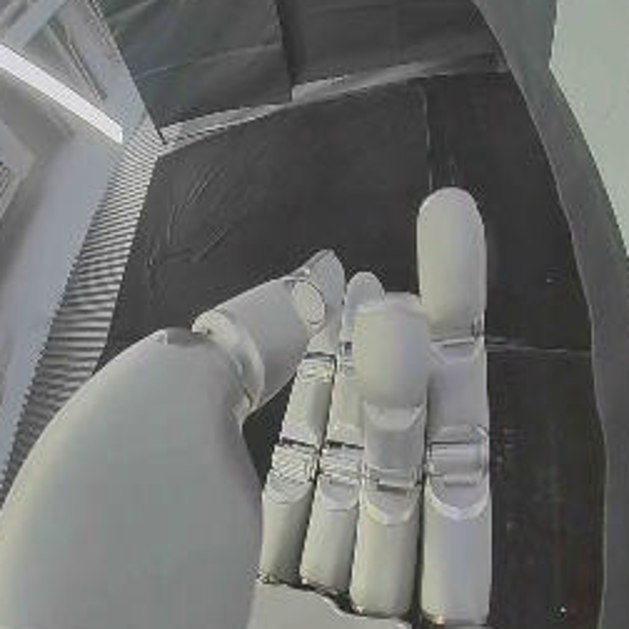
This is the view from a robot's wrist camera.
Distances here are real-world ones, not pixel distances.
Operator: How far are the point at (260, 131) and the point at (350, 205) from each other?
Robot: The segment joining the point at (260, 131) and the point at (350, 205) has a length of 0.459 m.
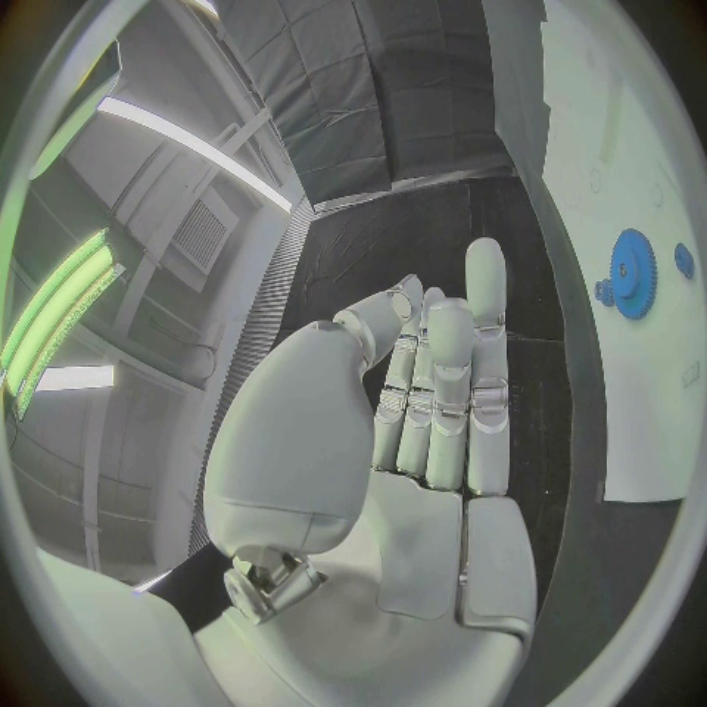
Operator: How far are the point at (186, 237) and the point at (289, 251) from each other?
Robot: The segment joining the point at (186, 237) and the point at (289, 251) has a length of 0.952 m.
